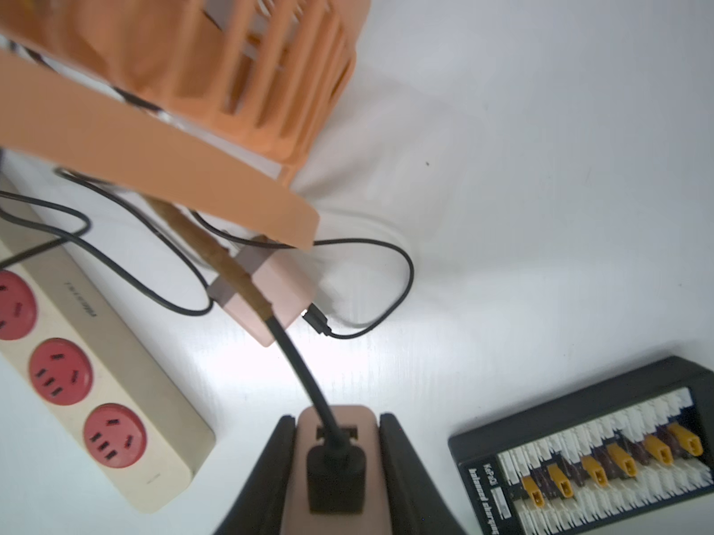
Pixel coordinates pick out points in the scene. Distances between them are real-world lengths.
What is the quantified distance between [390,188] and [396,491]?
0.143m

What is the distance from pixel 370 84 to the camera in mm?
167

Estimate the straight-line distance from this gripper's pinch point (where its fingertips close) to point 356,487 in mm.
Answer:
28

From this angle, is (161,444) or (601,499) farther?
(601,499)

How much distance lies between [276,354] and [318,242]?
0.072 metres

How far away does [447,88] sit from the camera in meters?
0.169

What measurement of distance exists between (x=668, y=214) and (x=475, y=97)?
128 mm

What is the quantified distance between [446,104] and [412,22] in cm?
4.4

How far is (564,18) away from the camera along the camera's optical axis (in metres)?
0.167

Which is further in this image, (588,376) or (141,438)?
(588,376)

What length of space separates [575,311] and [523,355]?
0.126 ft

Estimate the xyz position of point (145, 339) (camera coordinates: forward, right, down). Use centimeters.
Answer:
(18.5, -13.7, 4.4)

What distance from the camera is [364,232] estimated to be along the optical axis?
180 mm

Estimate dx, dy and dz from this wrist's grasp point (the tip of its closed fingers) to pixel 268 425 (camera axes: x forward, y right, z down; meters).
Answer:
(0.101, -0.053, 0.049)

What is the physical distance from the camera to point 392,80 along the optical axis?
0.550 ft

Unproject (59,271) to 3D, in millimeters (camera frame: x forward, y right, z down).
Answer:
(164, -176, 2)

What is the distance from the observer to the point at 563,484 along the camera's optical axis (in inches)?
7.39

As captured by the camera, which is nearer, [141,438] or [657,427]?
[141,438]

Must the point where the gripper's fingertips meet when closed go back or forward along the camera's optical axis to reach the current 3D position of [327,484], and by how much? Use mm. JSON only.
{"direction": "back", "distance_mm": 29}

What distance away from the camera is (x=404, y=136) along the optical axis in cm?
17.2

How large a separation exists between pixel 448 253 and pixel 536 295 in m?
0.058

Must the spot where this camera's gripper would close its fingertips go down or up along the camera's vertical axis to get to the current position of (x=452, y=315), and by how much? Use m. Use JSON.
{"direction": "up", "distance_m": 0.022}

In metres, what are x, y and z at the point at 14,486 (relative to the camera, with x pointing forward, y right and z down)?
(0.198, -0.244, 0.146)

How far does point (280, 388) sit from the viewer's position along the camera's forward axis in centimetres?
19.3

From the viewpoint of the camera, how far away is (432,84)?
0.553 ft
